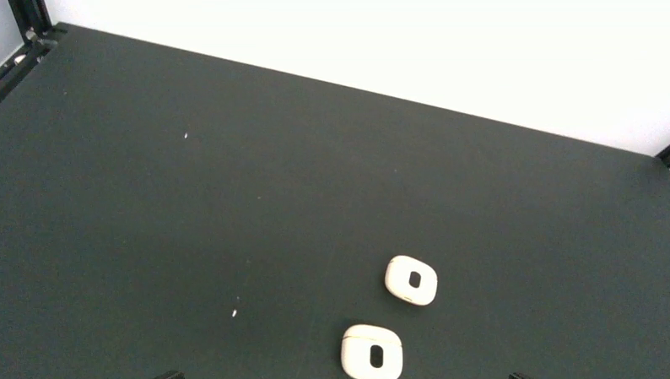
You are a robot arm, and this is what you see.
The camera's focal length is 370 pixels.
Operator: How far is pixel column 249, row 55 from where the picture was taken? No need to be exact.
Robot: 574 mm.
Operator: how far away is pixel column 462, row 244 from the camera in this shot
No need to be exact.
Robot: 441 mm.
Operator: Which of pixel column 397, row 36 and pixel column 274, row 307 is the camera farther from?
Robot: Pixel column 397, row 36.
